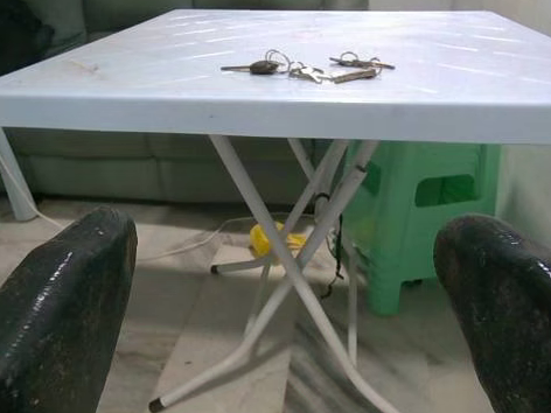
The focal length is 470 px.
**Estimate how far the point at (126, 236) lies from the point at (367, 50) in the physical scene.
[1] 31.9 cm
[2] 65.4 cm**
2

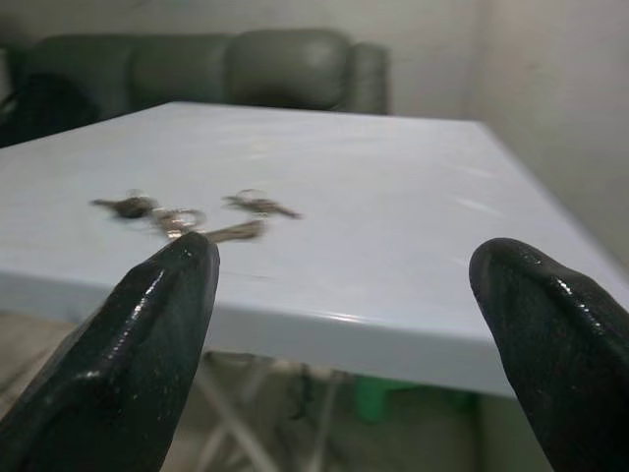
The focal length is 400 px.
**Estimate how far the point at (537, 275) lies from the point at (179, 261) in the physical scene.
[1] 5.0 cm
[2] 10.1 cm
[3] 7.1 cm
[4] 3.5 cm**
3

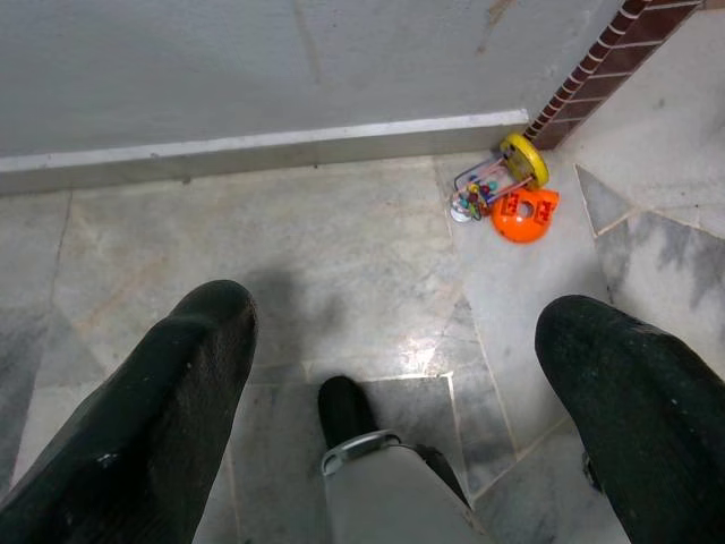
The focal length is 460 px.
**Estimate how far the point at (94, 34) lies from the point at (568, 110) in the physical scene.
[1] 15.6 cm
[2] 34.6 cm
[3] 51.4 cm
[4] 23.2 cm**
3

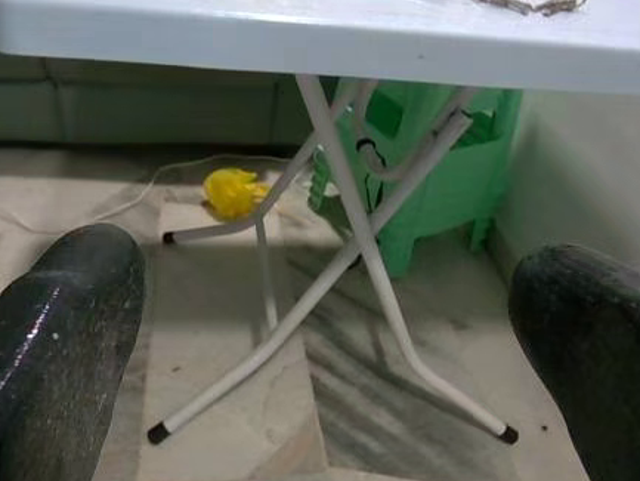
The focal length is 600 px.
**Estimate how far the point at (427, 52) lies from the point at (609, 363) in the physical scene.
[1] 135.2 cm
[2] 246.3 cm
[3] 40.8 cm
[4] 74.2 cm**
3

